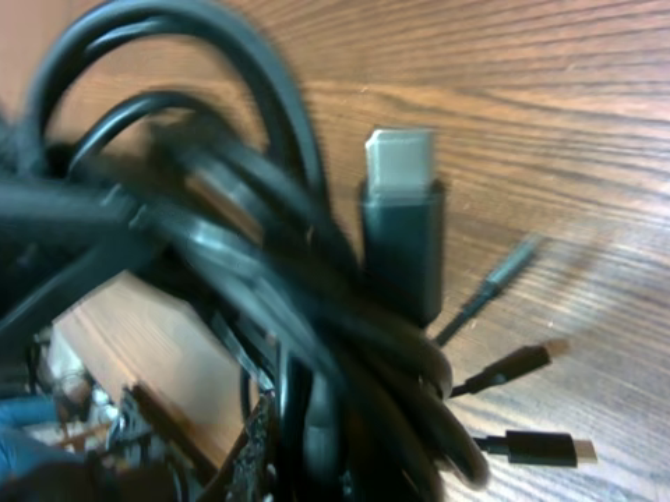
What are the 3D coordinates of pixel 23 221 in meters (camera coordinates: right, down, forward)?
(-0.066, -0.006, 0.093)

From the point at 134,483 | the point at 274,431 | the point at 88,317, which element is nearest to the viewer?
the point at 274,431

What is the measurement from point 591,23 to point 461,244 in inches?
5.13

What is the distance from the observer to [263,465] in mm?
62

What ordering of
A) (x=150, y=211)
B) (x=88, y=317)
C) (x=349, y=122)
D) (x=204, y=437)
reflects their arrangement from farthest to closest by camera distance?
(x=88, y=317)
(x=204, y=437)
(x=349, y=122)
(x=150, y=211)

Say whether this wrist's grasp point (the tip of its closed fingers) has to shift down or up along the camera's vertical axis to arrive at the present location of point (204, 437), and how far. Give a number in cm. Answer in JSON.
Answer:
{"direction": "down", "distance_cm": 15.4}

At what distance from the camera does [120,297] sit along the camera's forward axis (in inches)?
23.43

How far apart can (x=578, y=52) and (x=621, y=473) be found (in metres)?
0.207

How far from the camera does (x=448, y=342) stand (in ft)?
0.906

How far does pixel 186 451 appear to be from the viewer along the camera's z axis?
0.453 metres

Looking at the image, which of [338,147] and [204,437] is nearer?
[338,147]

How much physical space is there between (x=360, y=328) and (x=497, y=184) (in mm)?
207

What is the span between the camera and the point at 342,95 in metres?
0.336

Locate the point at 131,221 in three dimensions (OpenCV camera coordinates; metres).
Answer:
(-0.044, -0.006, 0.096)

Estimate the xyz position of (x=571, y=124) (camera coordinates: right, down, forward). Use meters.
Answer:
(0.121, -0.065, 0.232)

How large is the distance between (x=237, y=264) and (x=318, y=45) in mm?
318

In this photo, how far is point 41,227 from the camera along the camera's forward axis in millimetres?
95

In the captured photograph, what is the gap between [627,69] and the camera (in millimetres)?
216

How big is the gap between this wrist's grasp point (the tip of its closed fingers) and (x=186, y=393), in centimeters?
43.0

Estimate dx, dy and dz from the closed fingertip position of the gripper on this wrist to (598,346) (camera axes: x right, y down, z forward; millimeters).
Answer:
(131, 12, 128)

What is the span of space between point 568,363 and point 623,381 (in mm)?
24

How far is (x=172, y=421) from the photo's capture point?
49.8 centimetres

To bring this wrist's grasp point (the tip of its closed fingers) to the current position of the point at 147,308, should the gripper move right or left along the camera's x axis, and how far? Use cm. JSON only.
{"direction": "left", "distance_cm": 22.6}

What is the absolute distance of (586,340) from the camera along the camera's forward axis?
0.743ft

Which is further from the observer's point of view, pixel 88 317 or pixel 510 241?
pixel 88 317

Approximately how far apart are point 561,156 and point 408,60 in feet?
0.396

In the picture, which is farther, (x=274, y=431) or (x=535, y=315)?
(x=535, y=315)
